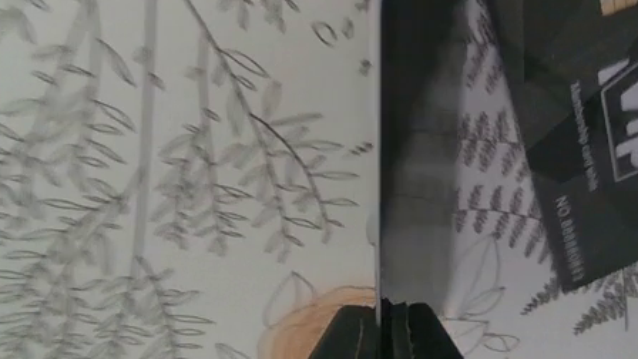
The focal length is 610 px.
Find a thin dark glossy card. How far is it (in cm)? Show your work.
Position in the image: (422, 154)
Endpoints: (381, 117), (459, 121)
Span in pixels = sqrt((459 - 381)^2 + (121 - 117)^2) = 78 px
True span ≈ 1.7 cm
Depth = focal length * true span / span in pixels = 610 * 1.7 / 78 = 13.3 cm
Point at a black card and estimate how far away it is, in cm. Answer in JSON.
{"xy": [628, 111], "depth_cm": 13.6}
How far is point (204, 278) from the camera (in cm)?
13.0
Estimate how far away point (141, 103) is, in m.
0.112
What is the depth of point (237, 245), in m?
0.129
